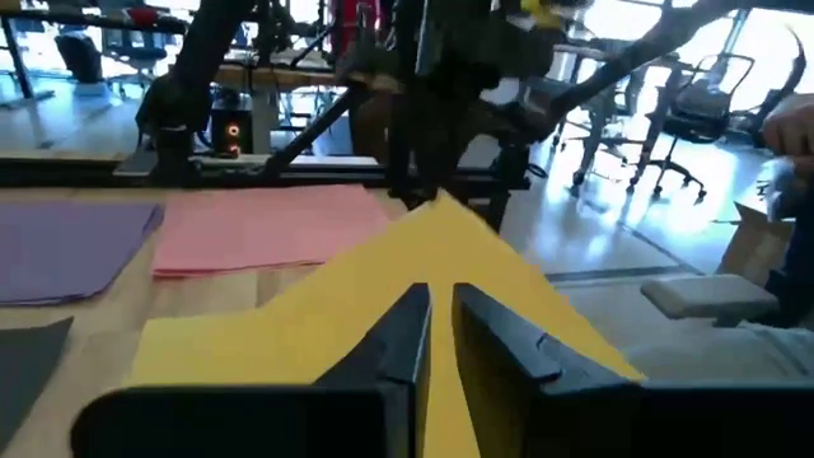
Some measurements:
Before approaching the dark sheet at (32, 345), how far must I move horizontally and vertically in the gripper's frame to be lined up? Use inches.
Left 12.9 in / down 5.9 in.
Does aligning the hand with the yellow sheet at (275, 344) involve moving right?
No.
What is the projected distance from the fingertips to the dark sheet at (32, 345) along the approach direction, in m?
0.191 m.
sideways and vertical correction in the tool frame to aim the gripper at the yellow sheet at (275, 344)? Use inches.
Left 5.2 in / down 6.6 in.
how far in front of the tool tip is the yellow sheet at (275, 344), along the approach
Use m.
0.219 m.
